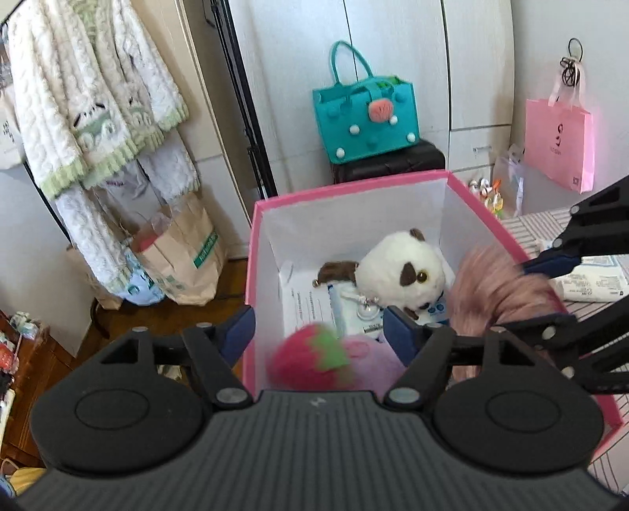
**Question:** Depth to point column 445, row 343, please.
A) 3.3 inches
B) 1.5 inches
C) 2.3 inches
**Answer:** A) 3.3 inches

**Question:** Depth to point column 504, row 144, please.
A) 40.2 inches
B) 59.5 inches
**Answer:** A) 40.2 inches

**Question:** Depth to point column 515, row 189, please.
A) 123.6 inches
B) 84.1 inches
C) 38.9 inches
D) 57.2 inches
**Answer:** C) 38.9 inches

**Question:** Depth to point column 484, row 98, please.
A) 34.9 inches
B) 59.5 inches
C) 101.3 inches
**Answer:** A) 34.9 inches

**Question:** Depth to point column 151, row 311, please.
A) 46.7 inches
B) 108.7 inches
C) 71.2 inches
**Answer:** A) 46.7 inches

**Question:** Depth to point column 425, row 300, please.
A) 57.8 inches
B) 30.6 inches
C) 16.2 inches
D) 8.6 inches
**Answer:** D) 8.6 inches

